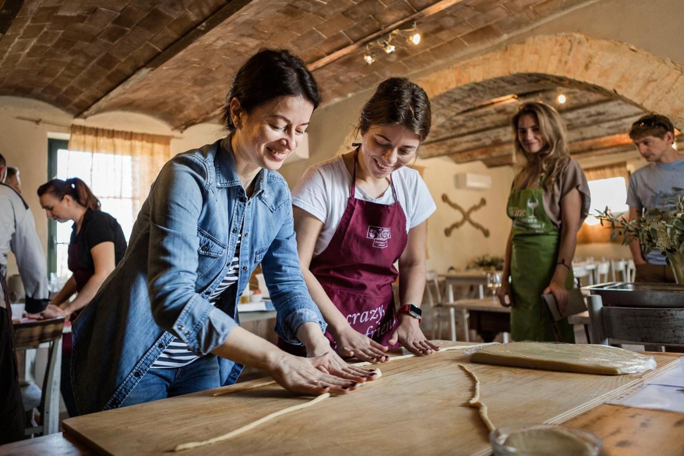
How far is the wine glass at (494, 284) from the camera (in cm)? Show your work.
Edge pixels: (494, 270), (493, 295)
Real size ~ 20.3 cm
Apparent size = sqrt((494 - 493)**2 + (295 - 270)**2) = 25 px
Focal length ~ 550 px
Distance = focal length * real size / apparent size = 550 * 20.3 / 25 = 446.6 cm
